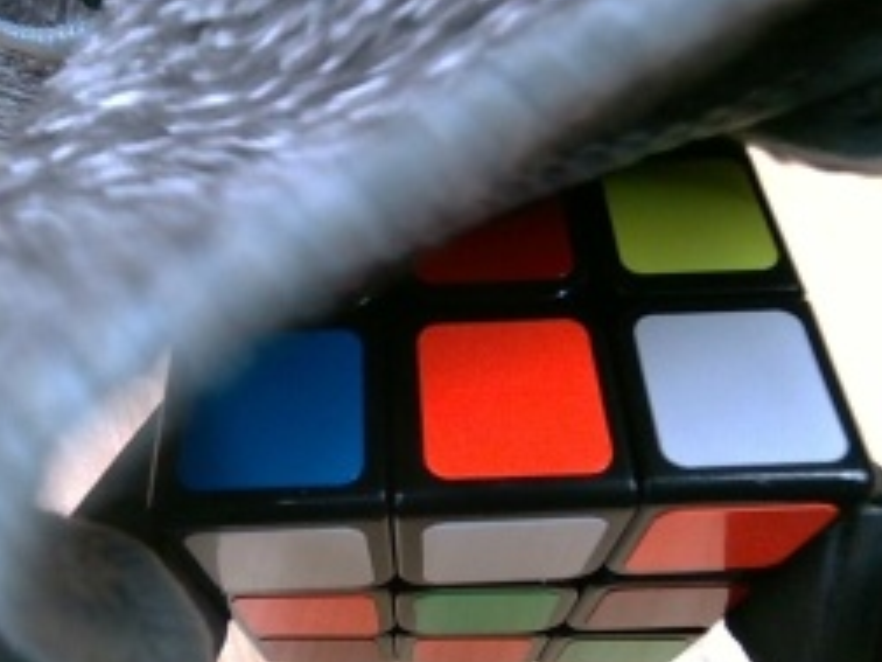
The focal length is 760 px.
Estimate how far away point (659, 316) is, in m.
0.07
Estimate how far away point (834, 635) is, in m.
0.07
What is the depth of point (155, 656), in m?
0.07
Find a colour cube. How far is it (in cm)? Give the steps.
Location: (519, 408)
Opposite edges: (226, 595), (817, 338)
Span in pixels = √((817 − 226)² + (595 − 338)²) = 644 px
True span ≈ 6.1 cm
Depth = focal length × true span / span in pixels = 760 × 6.1 / 644 = 7.2 cm
